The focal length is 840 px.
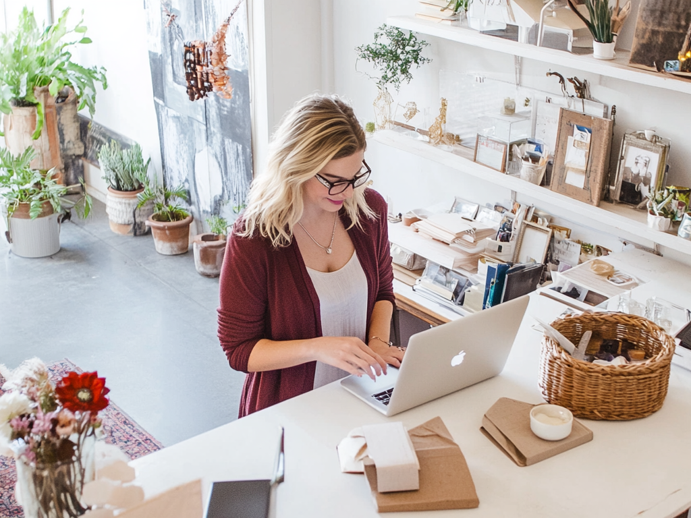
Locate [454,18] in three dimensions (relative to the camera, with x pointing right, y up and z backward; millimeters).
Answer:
(429, 946, -3316)

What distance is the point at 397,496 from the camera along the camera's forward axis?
1673 millimetres

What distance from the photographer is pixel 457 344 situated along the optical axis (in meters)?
1.94

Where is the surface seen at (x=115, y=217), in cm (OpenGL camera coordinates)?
(-156, 28, -573)

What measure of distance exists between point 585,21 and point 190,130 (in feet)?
9.79

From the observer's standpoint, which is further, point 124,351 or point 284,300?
point 124,351

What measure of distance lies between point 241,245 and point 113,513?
0.88 meters

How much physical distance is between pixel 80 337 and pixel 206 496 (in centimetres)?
290

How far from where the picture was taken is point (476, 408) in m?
2.04

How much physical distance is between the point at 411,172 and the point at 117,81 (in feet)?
9.47

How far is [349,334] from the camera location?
2379mm

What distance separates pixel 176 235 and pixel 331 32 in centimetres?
179

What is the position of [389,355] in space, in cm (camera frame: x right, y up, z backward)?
(12, -26, -225)

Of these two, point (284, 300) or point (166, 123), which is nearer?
point (284, 300)

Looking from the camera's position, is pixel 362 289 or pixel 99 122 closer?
pixel 362 289

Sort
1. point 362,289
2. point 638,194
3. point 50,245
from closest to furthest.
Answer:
point 362,289
point 638,194
point 50,245

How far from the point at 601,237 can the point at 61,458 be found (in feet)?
7.83

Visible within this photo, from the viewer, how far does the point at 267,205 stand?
6.98ft

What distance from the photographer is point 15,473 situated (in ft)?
10.9

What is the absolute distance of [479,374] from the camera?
6.95 feet

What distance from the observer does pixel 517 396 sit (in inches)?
81.9

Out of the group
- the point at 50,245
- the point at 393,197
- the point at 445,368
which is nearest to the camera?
the point at 445,368

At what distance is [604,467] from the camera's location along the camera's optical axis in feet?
5.97
